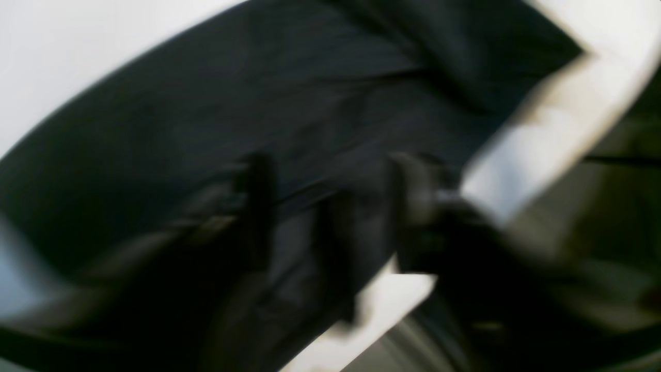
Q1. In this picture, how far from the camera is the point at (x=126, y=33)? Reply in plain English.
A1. Approximately 0.149 metres.

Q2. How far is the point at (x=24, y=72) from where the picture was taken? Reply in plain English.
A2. The camera is 0.141 metres from the point at (x=24, y=72).

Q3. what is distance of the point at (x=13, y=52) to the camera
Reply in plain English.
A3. 0.139 metres.

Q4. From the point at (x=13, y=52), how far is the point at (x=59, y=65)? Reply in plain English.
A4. It's about 0.022 metres.

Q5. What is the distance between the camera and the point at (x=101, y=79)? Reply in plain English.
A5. Maybe 0.145 metres.

